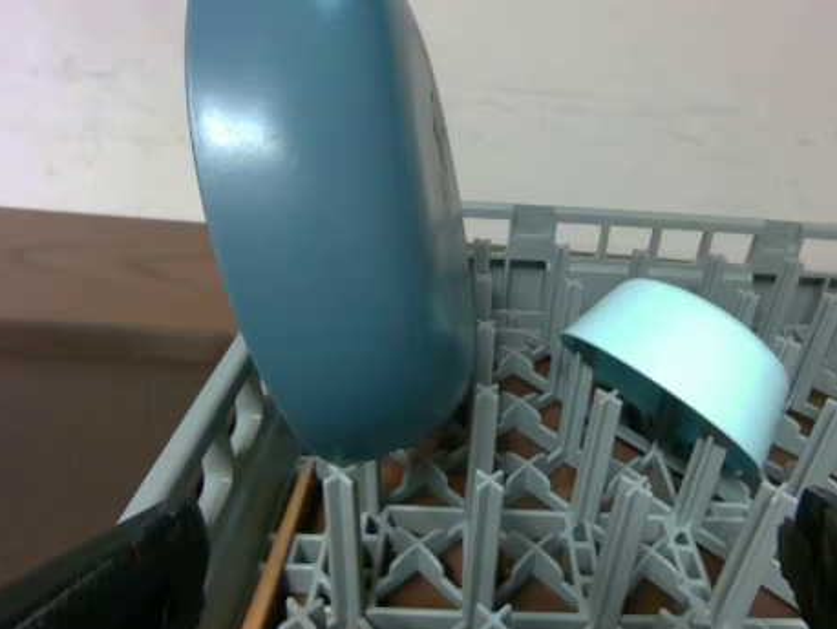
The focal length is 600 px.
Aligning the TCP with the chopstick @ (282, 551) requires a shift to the left.
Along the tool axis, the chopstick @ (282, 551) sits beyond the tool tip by 5.0 inches.
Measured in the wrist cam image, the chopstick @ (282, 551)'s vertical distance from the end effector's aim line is 5.1 inches down.
